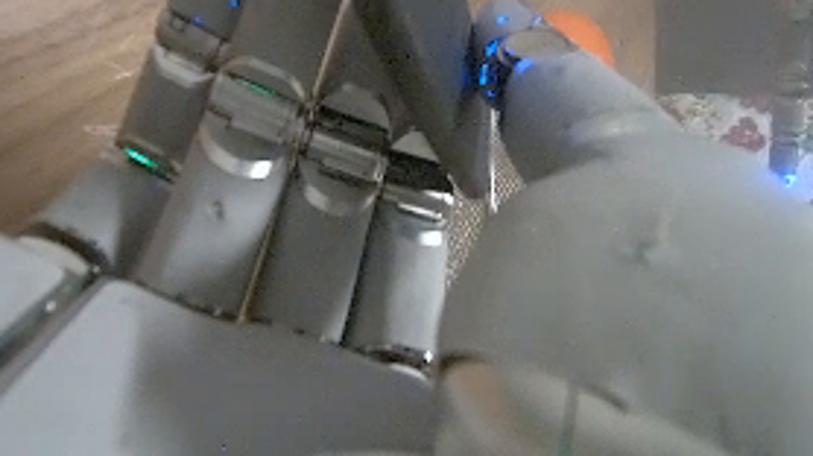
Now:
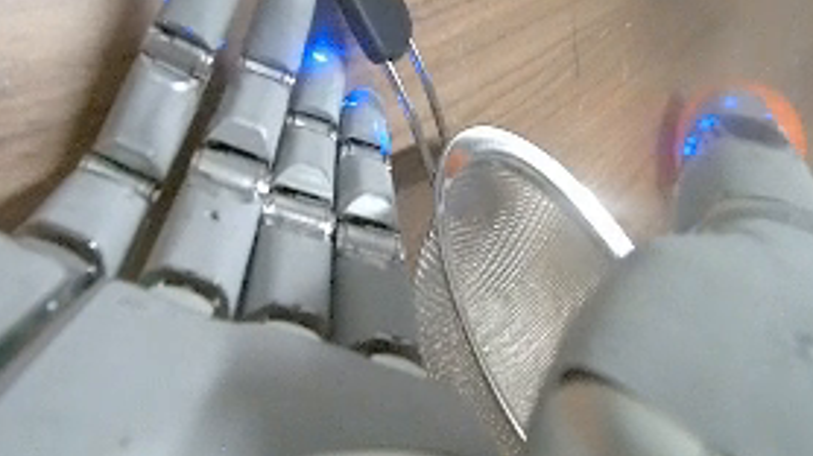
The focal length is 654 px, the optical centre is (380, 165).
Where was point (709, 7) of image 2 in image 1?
out of view
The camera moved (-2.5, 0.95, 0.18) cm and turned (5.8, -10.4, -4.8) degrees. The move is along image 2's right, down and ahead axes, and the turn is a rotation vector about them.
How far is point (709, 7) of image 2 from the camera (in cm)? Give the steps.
In image 1: out of view, so can't triangulate
Estimated depth ≈ 46.7 cm
